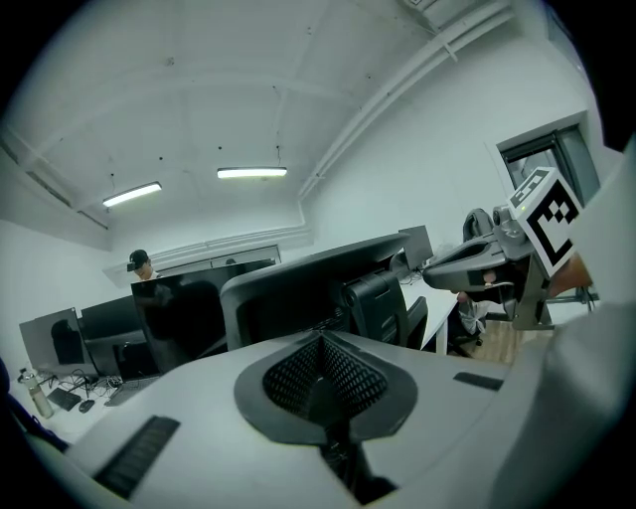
How far away does the point at (334, 119) sit from the point where this was shot? Use metres. Tell me briefly. The point at (334, 119) sits about 2.15 metres away.
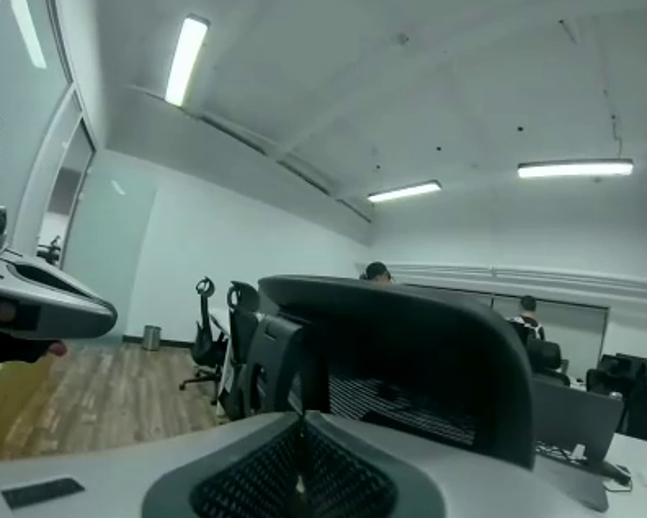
How far away does the point at (159, 309) sit from the point where this was shot? Use metres. Tell me briefly. The point at (159, 309) sits about 2.97 metres away.
